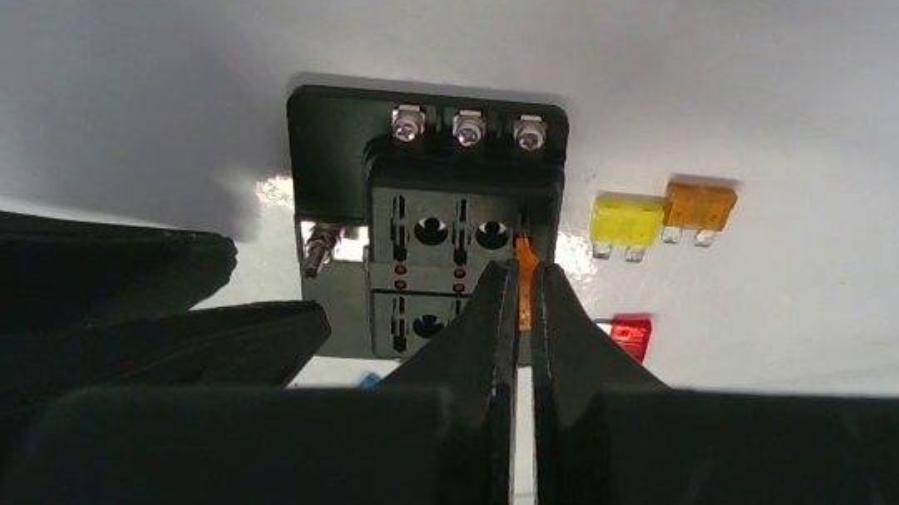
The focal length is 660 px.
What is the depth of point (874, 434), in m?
0.033
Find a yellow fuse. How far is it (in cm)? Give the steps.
Location: (623, 222)
Opposite edges: (591, 226), (658, 230)
Size in pixels = √((658 - 591)² + (230 - 226)²) = 67 px
Physical size ≈ 1.9 cm
Depth = focal length × physical size / size in pixels = 660 × 1.9 / 67 = 18.7 cm
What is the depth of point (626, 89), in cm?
16.5
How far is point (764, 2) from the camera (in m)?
0.155
